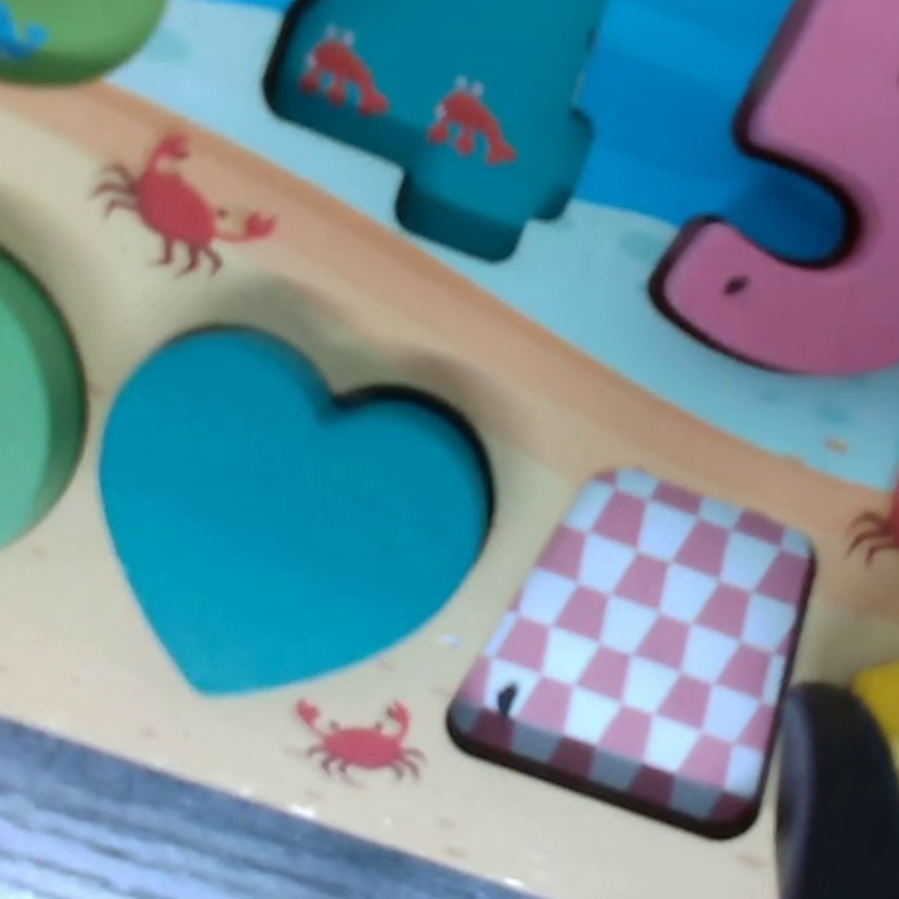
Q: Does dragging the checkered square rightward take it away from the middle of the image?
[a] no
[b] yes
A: b
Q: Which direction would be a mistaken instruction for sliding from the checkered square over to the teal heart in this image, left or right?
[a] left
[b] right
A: b
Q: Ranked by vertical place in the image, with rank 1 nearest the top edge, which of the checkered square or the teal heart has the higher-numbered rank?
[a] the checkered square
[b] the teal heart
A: a
